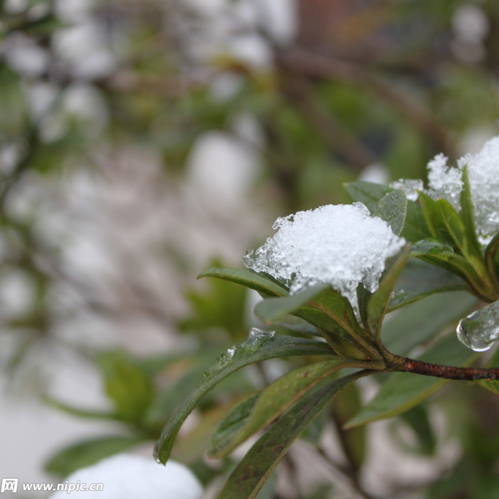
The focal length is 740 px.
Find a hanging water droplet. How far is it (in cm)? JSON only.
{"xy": [484, 325], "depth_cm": 10.4}
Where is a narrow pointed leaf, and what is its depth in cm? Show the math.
Location: (227, 370)
Endpoints: (154, 447), (313, 340)
Size in the image = √((313 - 154)² + (447 - 340)²) = 192 px
Physical size ≈ 2.7 cm
Distance from the camera = focal length × physical size / size in the image = 740 × 2.7 / 192 = 10.4 cm
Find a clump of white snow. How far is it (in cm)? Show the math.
Location: (328, 249)
Endpoints: (244, 258), (405, 243)
Size in the image = √((405 - 244)² + (258 - 243)²) = 162 px
Physical size ≈ 2.3 cm
Distance from the camera = focal length × physical size / size in the image = 740 × 2.3 / 162 = 10.5 cm
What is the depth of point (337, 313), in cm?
10.2
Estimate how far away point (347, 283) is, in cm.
10.4
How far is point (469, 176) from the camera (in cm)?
12.3
